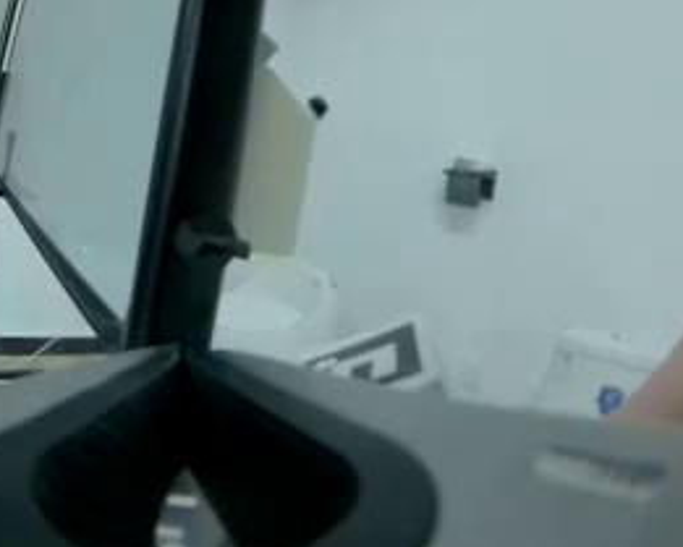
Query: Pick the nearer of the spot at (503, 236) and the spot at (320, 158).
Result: spot at (503, 236)
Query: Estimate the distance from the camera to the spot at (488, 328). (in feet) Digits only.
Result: 5.1
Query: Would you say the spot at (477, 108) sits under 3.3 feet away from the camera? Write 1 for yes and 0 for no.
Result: 0
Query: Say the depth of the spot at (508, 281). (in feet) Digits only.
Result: 4.9
